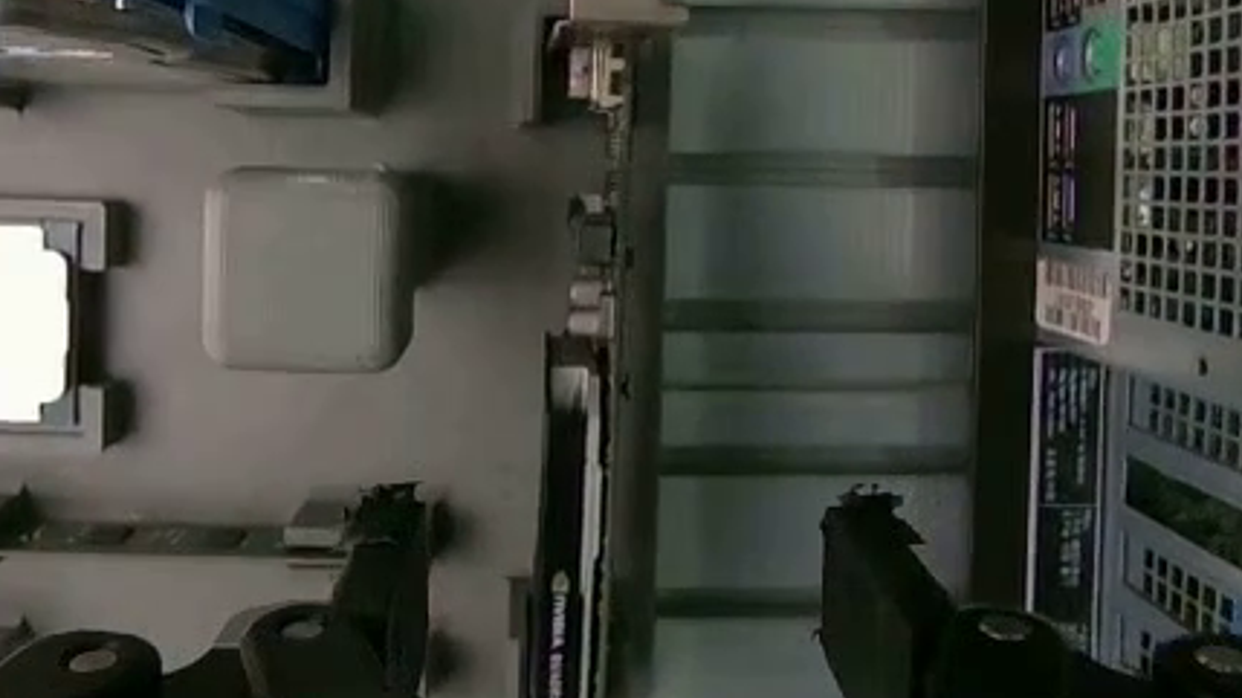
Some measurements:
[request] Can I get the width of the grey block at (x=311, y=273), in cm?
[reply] I'd say 2.9 cm.
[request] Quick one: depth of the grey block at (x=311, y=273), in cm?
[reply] The camera is 16.1 cm from the grey block at (x=311, y=273).
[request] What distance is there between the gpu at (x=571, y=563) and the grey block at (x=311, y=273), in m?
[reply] Straight line: 0.100 m.
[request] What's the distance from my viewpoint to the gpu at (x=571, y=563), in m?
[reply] The camera is 0.229 m from the gpu at (x=571, y=563).
